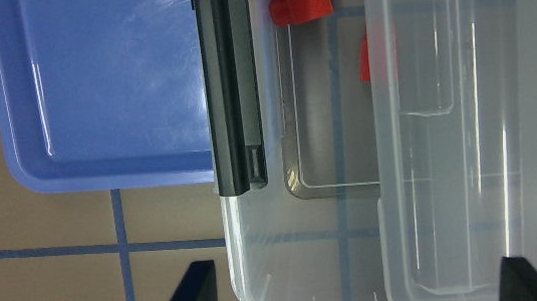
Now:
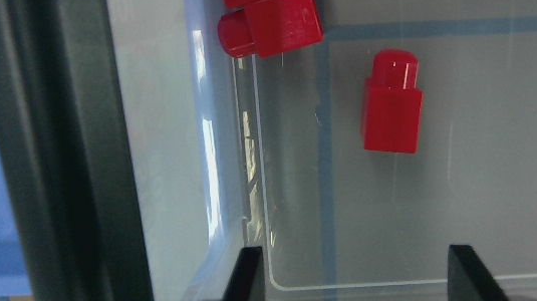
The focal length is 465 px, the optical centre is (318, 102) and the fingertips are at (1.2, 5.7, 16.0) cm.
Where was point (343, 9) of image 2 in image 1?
out of view
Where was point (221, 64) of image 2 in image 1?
[269, 30]
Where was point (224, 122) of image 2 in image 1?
[272, 68]
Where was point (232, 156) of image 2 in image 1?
[276, 92]
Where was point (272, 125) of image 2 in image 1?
[300, 73]
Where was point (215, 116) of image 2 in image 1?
[267, 62]
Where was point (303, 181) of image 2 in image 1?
[321, 109]
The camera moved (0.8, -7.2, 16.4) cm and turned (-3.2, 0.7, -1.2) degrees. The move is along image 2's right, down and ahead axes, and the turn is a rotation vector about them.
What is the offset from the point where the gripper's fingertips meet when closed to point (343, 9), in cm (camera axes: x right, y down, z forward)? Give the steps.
In image 1: out of view, so can't triangulate
Estimated depth ≈ 28.9 cm
Right of the camera = (x - centre x) · depth / focal length = (343 - 318) · 28.9 / 465 = 1.6 cm
Down from the camera = (y - centre y) · depth / focal length = (9 - 102) · 28.9 / 465 = -5.8 cm
From the fingertips = (right, down, depth) - fingertips = (1.6, -5.8, 28.9) - (1.2, 5.7, 16.0) = (0.4, -11.5, 12.9) cm
Between the fingers? no
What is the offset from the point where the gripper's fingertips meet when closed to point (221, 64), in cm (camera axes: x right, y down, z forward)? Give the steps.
In image 1: (269, 30)
Lens distortion: small
Without the rotation = (269, 30) rotated by (3.2, -0.7, 1.2) degrees = (265, 2)
Shift in y = 2 - 64 = -62 px
Pixels from centre = 2 - 102 = -100 px
Depth = (focal length · move down - pixels from centre · move ahead) / shift = (465 · (-7.2) - (-100) · 16.4) / (-62) = (-3348 - (-1640)) / (-62) = -1708 / (-62) = 27.5 cm
Right of the camera = (x - centre x) · depth / focal length = (221 - 318) · 27.5 / 465 = -5.7 cm
Down from the camera = (y - centre y) · depth / focal length = (64 - 102) · 27.5 / 465 = -2.2 cm
From the fingertips = (right, down, depth) - fingertips = (-5.7, -2.2, 27.5) - (1.2, 5.7, 16.0) = (-6.9, -7.9, 11.5) cm
Between the fingers? no
